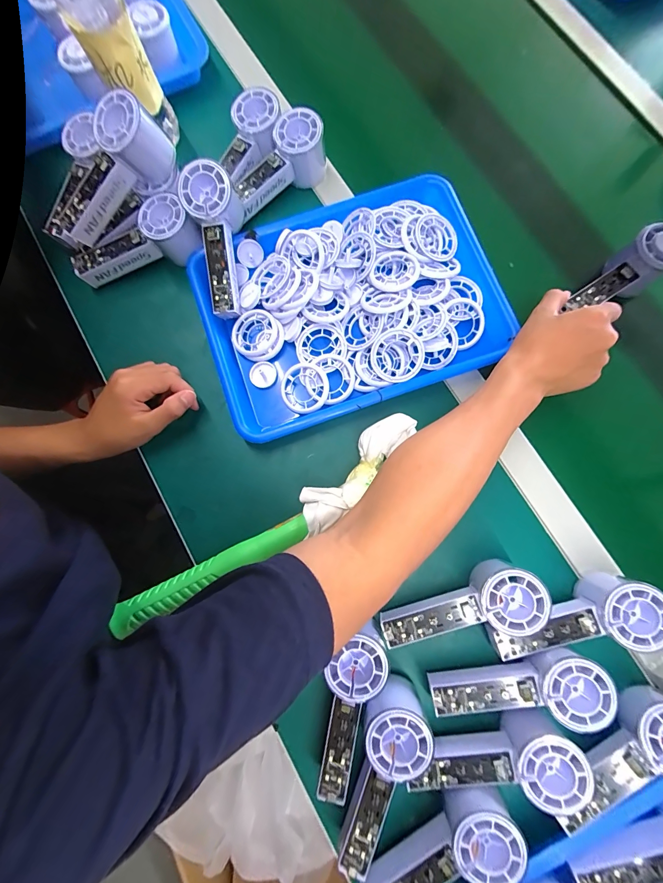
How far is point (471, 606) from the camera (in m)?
0.301
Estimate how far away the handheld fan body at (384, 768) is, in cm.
31.1
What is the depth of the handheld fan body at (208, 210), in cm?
39.1
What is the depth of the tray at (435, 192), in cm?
40.1
